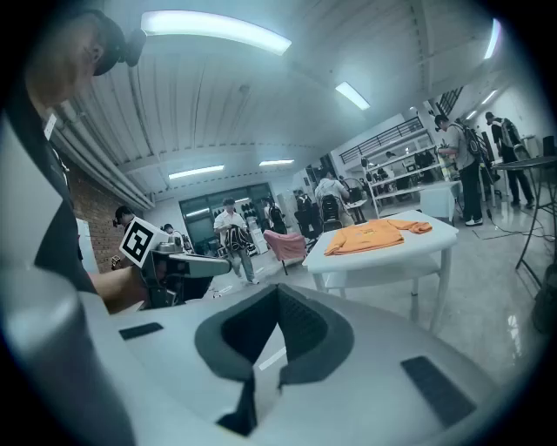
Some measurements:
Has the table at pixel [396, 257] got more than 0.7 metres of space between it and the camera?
Nope.

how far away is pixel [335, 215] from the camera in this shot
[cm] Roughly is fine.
189

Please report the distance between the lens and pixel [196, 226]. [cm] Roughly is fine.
391

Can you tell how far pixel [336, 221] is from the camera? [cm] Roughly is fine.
184

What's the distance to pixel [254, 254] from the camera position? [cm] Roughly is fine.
447

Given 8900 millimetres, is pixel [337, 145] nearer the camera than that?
Yep.

